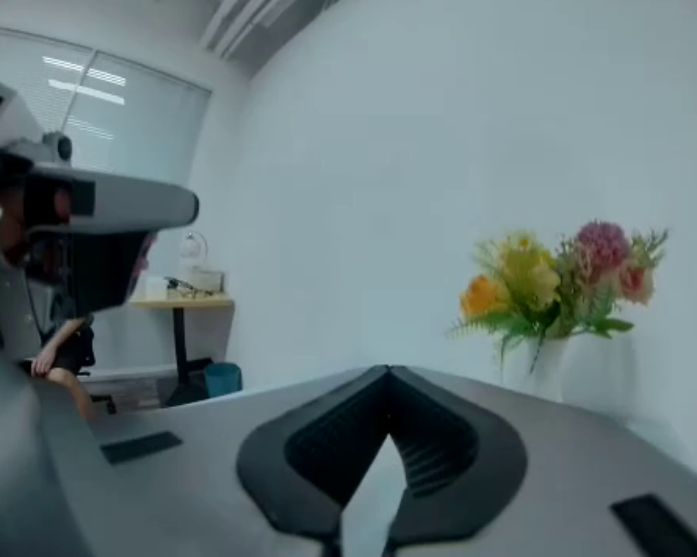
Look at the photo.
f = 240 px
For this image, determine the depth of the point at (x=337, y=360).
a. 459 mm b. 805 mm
b
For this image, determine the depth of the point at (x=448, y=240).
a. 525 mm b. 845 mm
a
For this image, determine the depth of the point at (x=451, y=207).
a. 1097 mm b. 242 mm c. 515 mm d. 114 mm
c
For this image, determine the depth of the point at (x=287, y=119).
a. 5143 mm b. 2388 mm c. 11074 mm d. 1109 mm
d
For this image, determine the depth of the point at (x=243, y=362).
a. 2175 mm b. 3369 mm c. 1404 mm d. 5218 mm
c
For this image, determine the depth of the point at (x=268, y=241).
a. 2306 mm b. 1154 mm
b
